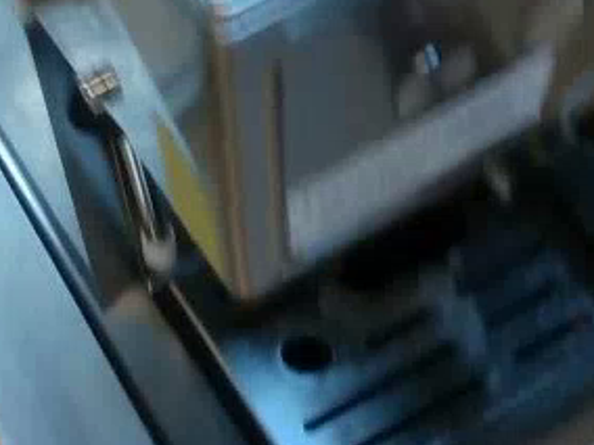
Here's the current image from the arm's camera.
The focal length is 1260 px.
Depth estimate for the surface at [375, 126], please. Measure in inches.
10.4 inches
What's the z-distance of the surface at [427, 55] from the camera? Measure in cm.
25.5 centimetres
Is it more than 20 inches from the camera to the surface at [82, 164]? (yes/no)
no
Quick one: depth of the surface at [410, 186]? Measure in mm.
298 millimetres
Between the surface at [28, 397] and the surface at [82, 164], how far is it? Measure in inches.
4.2 inches
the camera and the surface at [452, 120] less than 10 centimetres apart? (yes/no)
no
